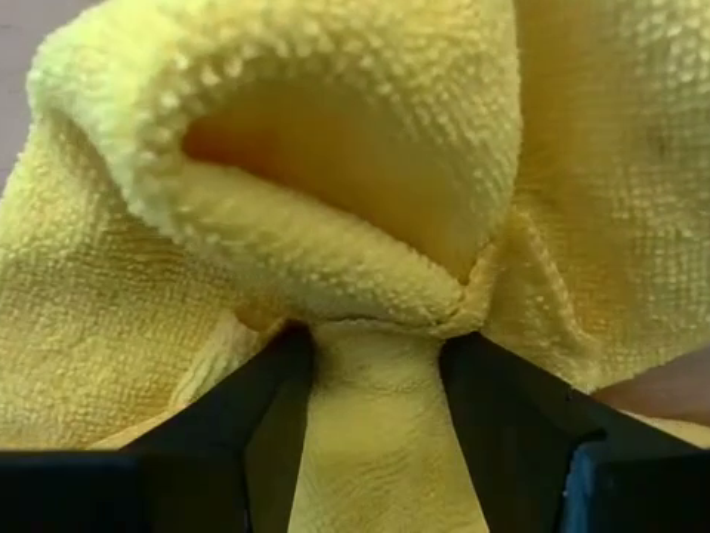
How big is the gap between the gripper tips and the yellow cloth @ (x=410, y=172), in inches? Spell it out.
Two inches.
